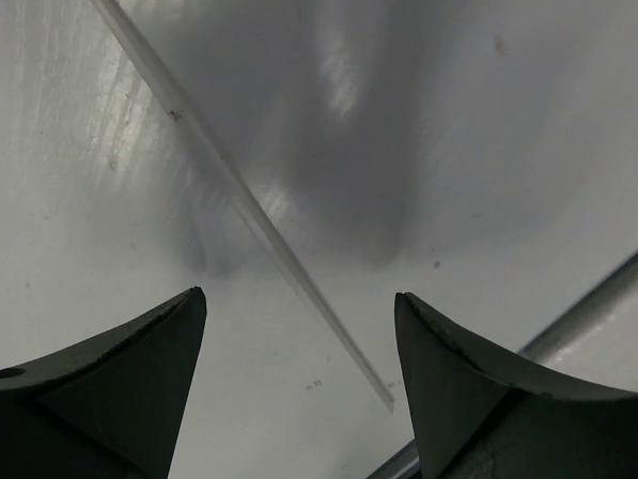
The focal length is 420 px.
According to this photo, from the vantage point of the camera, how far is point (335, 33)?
110mm

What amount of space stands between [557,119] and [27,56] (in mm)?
151

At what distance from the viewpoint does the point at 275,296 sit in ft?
0.55

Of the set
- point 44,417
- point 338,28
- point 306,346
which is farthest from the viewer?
point 306,346

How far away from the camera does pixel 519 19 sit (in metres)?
0.11

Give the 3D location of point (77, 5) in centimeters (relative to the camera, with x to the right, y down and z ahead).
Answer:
(-5.8, -5.6, 10.1)

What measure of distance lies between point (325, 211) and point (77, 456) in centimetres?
9.8

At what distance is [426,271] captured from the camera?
0.17 m

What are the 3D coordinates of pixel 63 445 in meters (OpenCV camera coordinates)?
(-0.042, 0.034, 0.066)

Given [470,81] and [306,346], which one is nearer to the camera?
[470,81]

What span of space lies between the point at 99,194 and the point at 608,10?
0.509ft

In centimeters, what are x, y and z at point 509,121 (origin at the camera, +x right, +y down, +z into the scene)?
(5.9, -3.6, 12.9)

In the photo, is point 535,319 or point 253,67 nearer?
point 253,67

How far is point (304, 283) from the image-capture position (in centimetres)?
16.4

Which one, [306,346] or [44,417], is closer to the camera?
[44,417]

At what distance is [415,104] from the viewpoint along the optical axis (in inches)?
4.86

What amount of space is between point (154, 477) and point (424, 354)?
0.250 ft

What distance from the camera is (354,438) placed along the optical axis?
24.6 cm

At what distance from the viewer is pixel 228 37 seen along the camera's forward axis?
0.11m

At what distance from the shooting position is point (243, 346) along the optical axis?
185 mm

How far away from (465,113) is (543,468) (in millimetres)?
99

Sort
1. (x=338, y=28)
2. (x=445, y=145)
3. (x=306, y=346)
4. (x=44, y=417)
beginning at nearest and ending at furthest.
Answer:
(x=44, y=417) → (x=338, y=28) → (x=445, y=145) → (x=306, y=346)

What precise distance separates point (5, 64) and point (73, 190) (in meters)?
0.04
